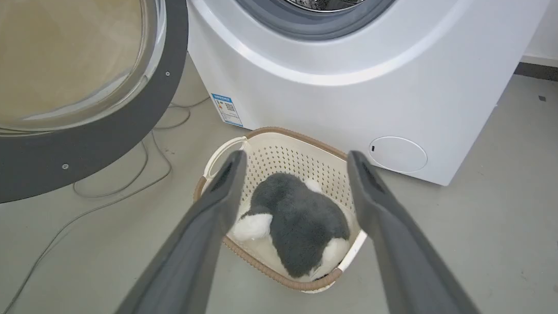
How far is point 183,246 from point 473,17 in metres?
0.375

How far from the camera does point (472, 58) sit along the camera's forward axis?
305 millimetres

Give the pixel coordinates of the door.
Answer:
(66, 166)

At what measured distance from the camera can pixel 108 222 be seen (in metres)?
0.665

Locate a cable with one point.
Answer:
(94, 197)

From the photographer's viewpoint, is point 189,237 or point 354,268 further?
point 354,268

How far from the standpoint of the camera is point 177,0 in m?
0.427

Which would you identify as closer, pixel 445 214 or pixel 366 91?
pixel 366 91

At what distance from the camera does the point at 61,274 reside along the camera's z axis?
1.951ft

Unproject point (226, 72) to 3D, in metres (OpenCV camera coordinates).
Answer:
(-0.121, -0.196, 0.581)

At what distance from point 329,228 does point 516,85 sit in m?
0.751

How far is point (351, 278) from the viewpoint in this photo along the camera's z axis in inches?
18.62

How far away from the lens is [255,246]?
47.5cm

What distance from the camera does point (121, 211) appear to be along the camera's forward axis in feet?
2.221

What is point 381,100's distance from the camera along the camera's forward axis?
42.6cm

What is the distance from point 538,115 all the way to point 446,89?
20.00 inches

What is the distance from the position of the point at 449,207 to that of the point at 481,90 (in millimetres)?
282

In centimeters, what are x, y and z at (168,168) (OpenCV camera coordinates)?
(-31.9, 3.1, 74.5)

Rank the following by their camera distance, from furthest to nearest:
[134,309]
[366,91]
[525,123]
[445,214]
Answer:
[525,123] > [445,214] > [366,91] > [134,309]
